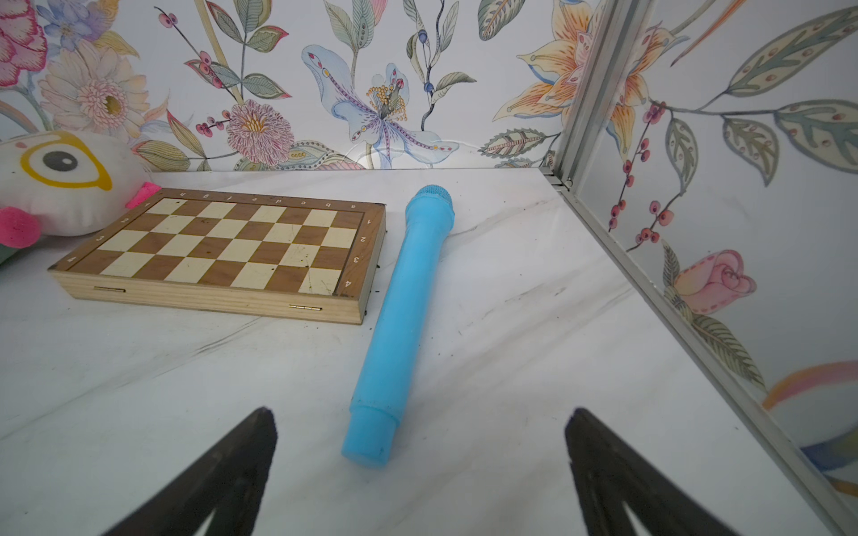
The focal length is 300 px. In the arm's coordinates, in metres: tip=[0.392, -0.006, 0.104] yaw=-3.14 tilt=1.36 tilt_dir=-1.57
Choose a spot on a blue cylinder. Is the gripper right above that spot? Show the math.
Blue cylinder: pixel (403, 315)
Where the gripper would land: (415, 515)
Offset right in the picture ≈ -0.011 m
Offset up in the picture ≈ 0.092 m
Picture right, in the arm's axes = (cos(yaw), sin(yaw)) = (cos(-3.14), sin(-3.14)) = (-1.000, -0.002)
Picture up, in the arm's axes = (-sin(yaw), cos(yaw)) = (0.002, -1.000)
Move = offset right × picture right + offset up × picture up = -0.011 × (-1.000, -0.002) + 0.092 × (0.002, -1.000) = (0.011, -0.092) m
New position = tip + move = (0.392, -0.006) + (0.011, -0.092) = (0.403, -0.098) m
Distance to move = √(0.011² + (-0.092)²) = 0.093 m
Lined up (within 0.02 m)? 0.093 ≥ 0.02, so no
